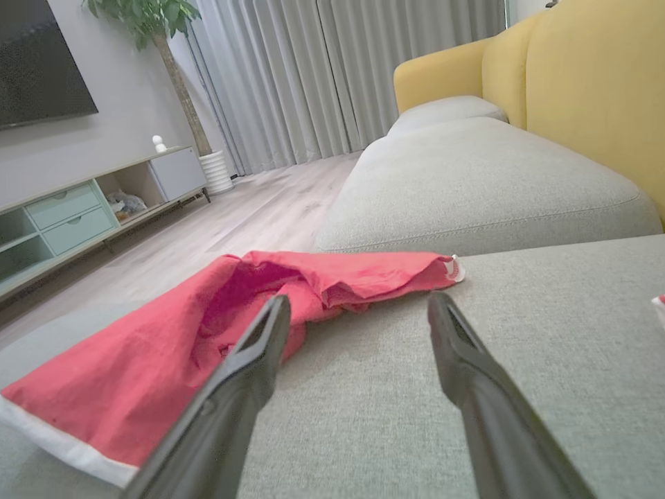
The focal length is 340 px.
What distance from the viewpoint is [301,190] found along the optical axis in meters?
2.588

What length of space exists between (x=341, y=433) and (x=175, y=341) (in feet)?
0.394

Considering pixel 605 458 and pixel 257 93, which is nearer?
pixel 605 458

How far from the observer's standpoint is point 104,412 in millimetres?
205

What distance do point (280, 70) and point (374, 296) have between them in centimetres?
364.5

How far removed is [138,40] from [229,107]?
0.959m

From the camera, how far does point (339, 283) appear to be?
25.0 centimetres

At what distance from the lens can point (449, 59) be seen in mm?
2361

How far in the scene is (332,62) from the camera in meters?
3.283

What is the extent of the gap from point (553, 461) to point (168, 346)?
0.718ft

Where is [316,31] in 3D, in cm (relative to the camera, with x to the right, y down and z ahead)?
(-14.0, -195.2, 321.4)

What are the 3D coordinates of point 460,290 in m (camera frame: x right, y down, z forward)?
(0.112, 0.035, 0.291)

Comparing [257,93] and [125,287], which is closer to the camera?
[125,287]

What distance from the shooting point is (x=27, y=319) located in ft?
5.351

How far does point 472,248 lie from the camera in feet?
1.696

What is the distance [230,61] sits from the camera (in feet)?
11.502

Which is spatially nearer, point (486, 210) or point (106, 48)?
point (486, 210)

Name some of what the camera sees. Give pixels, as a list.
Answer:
- red garment (201,326)
